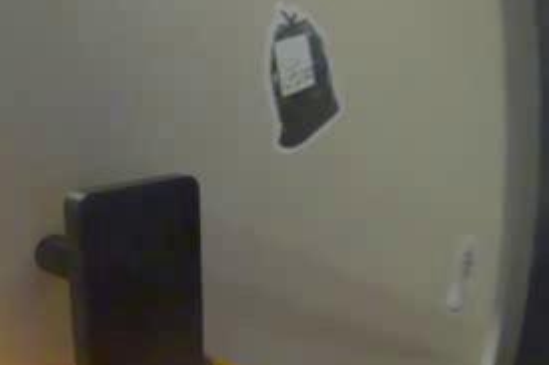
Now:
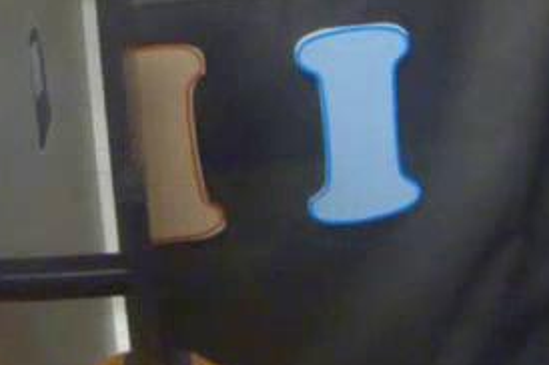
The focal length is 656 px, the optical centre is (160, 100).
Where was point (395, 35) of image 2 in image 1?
out of view
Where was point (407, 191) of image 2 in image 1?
out of view
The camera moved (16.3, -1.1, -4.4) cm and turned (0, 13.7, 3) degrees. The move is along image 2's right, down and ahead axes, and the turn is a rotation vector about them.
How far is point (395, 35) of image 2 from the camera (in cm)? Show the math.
Match in image 1: out of view, so can't triangulate
Depth ≈ 87.6 cm
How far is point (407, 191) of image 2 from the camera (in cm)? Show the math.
Match in image 1: out of view, so can't triangulate
Depth ≈ 90.2 cm
